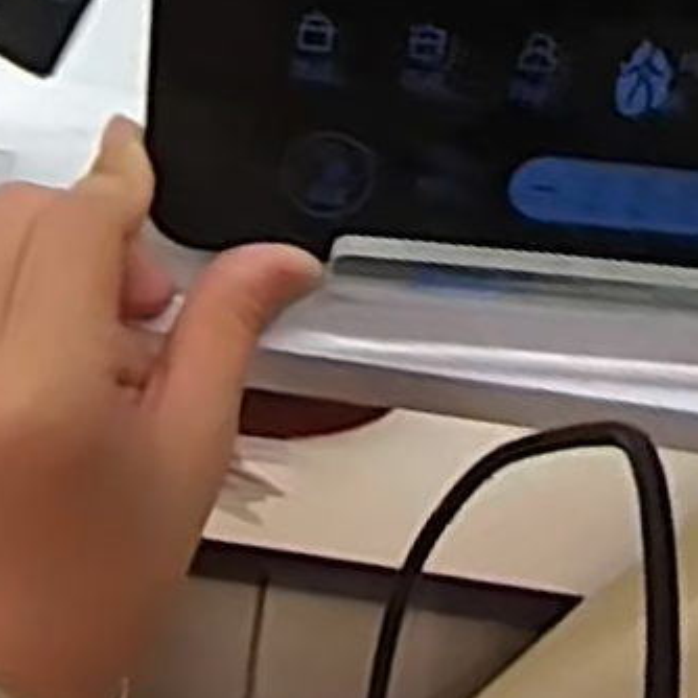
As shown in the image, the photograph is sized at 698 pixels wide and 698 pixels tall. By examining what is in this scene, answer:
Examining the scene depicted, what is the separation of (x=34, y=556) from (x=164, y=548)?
3.2 centimetres

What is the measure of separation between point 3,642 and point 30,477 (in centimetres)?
4.4

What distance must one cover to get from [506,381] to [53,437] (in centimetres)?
13.5

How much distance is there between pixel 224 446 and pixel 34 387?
0.060m

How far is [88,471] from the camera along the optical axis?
0.971 feet

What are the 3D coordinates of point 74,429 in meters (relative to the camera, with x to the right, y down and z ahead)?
(-0.054, 0.016, 0.290)

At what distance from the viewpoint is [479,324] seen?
1.226ft

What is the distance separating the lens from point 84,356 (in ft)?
0.966

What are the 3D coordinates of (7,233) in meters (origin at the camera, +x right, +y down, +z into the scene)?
(-0.073, -0.025, 0.312)

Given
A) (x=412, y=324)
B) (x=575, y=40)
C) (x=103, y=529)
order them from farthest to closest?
(x=575, y=40) > (x=412, y=324) > (x=103, y=529)

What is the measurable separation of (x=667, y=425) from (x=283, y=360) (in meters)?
0.101

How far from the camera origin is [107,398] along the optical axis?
297mm

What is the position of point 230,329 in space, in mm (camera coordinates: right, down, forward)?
(-27, -5, 339)

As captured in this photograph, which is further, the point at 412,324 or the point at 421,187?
the point at 412,324

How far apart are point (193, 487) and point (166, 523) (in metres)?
0.010

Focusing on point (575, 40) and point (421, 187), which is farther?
point (575, 40)

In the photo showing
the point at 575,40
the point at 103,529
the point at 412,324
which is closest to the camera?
the point at 103,529

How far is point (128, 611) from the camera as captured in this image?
12.67 inches

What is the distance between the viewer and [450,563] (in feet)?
2.436

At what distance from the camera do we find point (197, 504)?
1.081 ft

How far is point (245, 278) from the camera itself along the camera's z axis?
1.112 feet

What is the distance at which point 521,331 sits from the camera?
37.6 cm
